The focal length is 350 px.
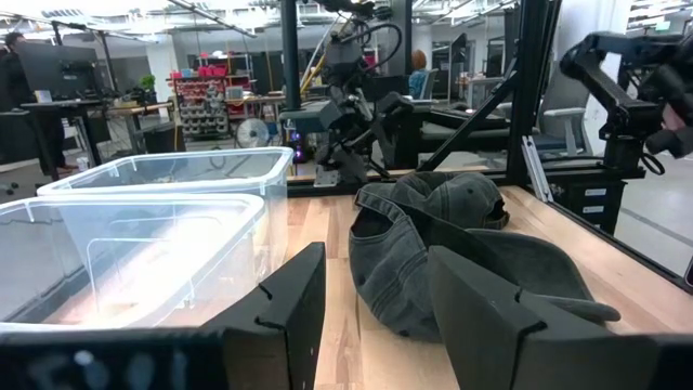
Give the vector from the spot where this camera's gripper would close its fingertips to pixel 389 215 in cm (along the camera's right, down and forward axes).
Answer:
(2.5, -0.4, 20.4)

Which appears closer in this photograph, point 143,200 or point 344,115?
point 143,200

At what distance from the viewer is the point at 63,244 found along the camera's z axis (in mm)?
394

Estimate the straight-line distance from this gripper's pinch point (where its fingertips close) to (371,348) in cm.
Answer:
23.3

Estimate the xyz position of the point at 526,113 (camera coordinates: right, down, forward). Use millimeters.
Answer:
(349, -168, 686)

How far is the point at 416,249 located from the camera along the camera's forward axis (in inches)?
11.61

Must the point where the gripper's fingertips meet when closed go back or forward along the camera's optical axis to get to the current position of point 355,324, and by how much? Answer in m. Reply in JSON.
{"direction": "forward", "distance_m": 0.231}

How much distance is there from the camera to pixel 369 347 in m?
0.313

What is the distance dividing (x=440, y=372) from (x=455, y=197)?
19.6 centimetres

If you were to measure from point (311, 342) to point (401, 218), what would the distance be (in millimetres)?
232

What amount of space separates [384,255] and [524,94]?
0.539 metres

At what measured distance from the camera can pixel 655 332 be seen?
1.035 ft

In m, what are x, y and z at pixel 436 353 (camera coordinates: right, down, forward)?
(0.076, 0.135, 0.304)

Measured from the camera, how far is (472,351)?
7.8 cm

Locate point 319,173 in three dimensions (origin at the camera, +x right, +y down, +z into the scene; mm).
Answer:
(-59, -50, 706)

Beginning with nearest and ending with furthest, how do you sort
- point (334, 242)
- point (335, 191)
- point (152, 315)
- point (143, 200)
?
point (152, 315) < point (143, 200) < point (334, 242) < point (335, 191)

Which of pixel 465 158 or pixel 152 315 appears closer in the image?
pixel 152 315

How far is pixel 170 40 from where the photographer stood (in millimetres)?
3844

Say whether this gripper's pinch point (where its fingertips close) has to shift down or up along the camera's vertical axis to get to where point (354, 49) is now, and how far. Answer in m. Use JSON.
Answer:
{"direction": "up", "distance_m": 0.264}

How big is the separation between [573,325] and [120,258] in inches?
18.05

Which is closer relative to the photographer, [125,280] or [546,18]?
[125,280]

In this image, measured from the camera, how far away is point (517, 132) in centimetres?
70.2

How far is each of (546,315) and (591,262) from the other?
449 mm

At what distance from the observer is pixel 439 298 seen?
9.6cm

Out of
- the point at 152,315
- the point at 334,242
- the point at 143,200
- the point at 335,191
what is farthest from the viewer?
the point at 335,191

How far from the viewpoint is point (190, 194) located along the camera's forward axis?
0.371 m

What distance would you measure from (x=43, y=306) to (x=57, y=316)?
0.079ft
